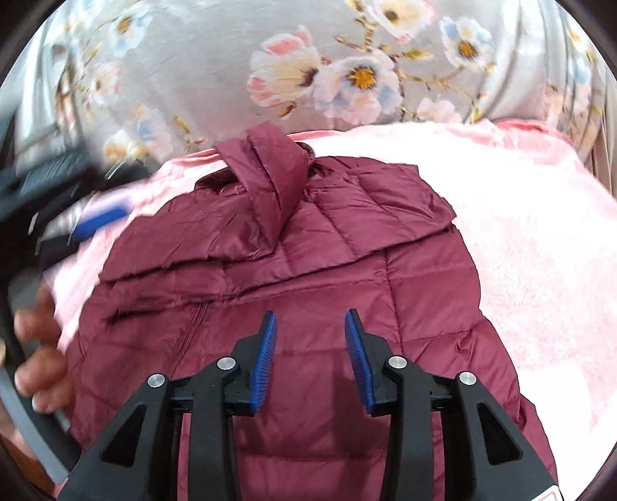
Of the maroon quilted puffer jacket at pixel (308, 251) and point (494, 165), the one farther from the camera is point (494, 165).
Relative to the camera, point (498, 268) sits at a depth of 18.4cm.
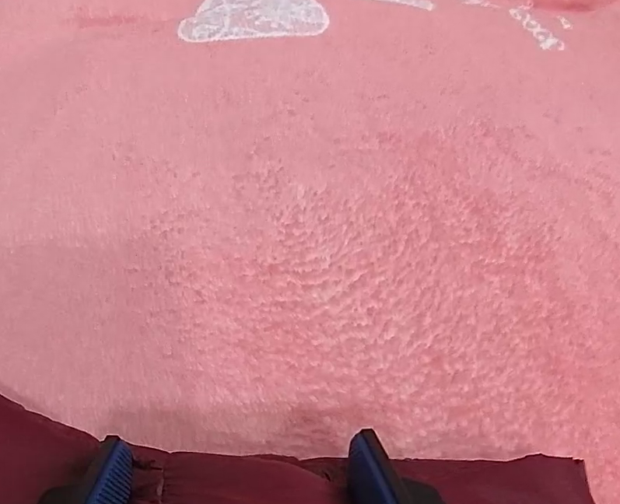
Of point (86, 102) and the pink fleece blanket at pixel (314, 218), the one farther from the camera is point (86, 102).
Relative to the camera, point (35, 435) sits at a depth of 11.8cm.
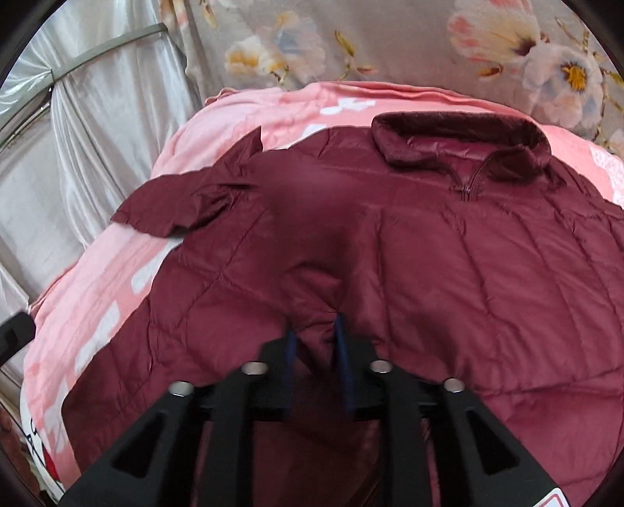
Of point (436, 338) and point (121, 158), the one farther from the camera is point (121, 158).
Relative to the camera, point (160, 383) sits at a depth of 13.2cm.
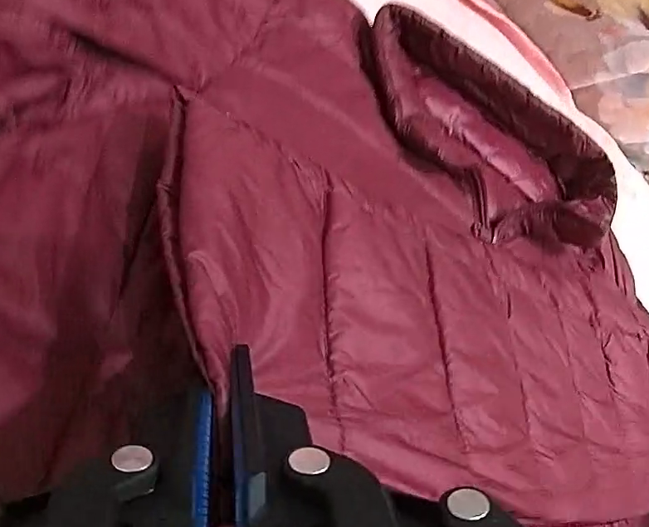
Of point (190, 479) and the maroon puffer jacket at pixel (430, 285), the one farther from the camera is the maroon puffer jacket at pixel (430, 285).
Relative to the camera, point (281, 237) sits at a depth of 18.2cm.
